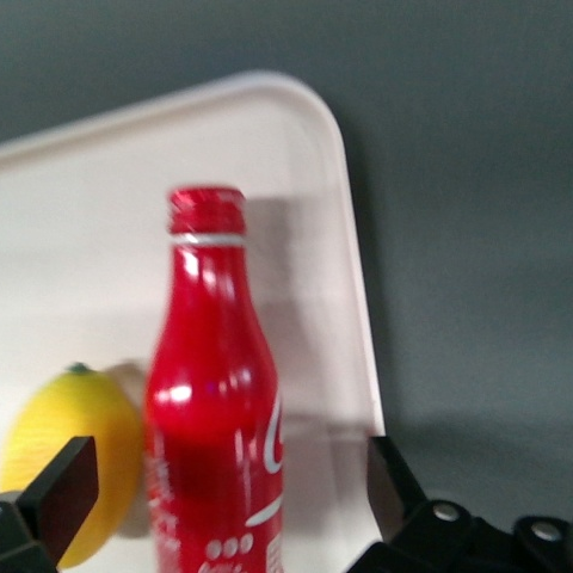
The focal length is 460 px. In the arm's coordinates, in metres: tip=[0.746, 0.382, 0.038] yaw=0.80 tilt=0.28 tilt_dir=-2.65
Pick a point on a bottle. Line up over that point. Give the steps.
Bottle: at (211, 396)
Where the gripper would land: (228, 444)
Gap right in the picture ≈ -0.005 m
Gap up in the picture ≈ 0.017 m
Picture right, in the arm's axes = (cos(yaw), sin(yaw)) = (cos(0.80), sin(0.80)) = (0.697, 0.717)
Picture up, in the arm's axes = (-sin(yaw), cos(yaw)) = (-0.717, 0.697)
Move = gap right · picture right + gap up · picture up = -0.005 · (0.697, 0.717) + 0.017 · (-0.717, 0.697) = (-0.016, 0.008) m
New position = tip + move = (0.746, 0.382) + (-0.016, 0.008) = (0.730, 0.390) m
Length of the move = √((-0.016)² + 0.008²) = 0.018 m
Lined up to begin with (within 0.02 m)? 0.018 < 0.02, so yes
